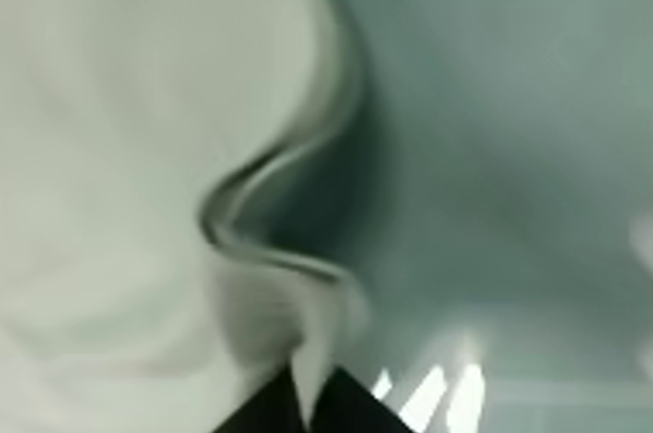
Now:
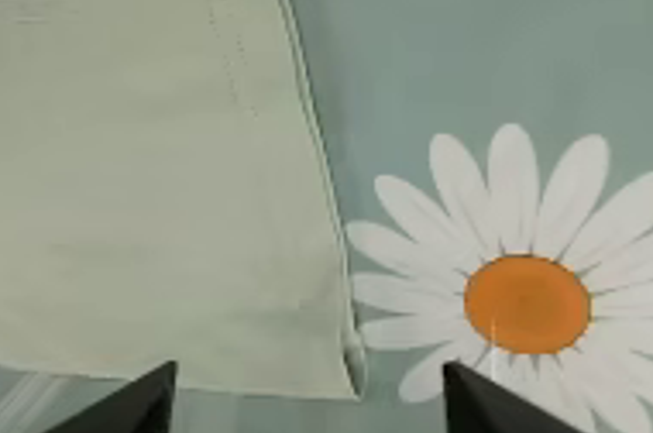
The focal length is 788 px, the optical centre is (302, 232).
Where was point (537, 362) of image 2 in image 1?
out of view
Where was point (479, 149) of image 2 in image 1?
out of view
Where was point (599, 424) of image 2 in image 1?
out of view
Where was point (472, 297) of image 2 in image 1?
out of view
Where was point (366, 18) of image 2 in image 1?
out of view
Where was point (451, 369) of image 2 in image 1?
on the gripper
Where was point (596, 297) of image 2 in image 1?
out of view
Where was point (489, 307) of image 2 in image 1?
out of view
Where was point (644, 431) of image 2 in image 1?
out of view
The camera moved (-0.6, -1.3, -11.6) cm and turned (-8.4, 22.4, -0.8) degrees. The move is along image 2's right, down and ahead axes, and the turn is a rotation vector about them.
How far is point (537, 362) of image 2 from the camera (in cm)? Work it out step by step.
Match in image 1: out of view, so can't triangulate
Depth by eye: about 26.6 cm
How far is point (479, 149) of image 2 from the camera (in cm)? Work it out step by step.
Match in image 1: out of view, so can't triangulate
Depth by eye: about 23.1 cm
